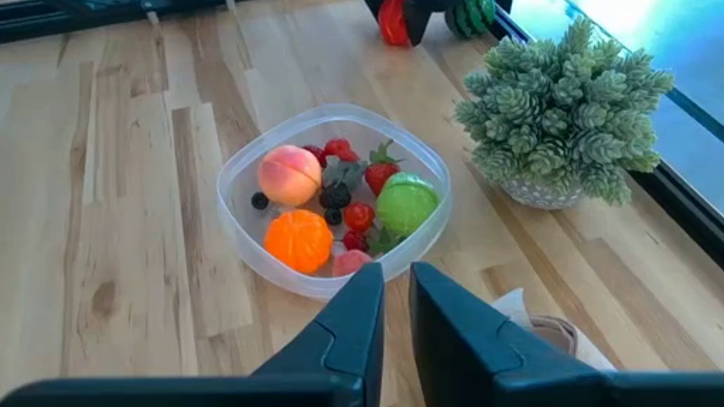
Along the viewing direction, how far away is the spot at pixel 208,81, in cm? Depth: 57.3 cm.
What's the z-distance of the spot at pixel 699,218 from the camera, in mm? Maybe 420 mm.
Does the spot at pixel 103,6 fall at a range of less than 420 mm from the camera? No.
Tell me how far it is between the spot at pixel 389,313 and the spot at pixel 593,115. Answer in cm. Around 20.9 cm, point to point.
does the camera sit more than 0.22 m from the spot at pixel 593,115 Yes.
